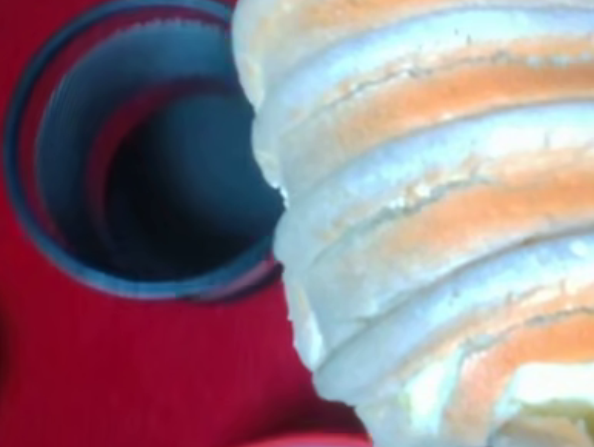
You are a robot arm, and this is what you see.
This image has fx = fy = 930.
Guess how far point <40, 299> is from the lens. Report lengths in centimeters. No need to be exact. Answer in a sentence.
Point <40, 299> lies at roughly 34 centimeters from the camera.

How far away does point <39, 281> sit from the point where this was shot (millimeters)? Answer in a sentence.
From where the picture was taken, point <39, 281> is about 344 millimeters away.

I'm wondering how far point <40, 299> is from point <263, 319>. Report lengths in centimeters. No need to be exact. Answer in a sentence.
A straight line from point <263, 319> to point <40, 299> would be 8 centimeters long.

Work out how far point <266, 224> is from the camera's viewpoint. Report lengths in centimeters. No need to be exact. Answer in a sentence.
From the lens, point <266, 224> is about 33 centimeters away.

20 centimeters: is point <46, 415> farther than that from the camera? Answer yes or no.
yes

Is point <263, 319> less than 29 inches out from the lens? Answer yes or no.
yes

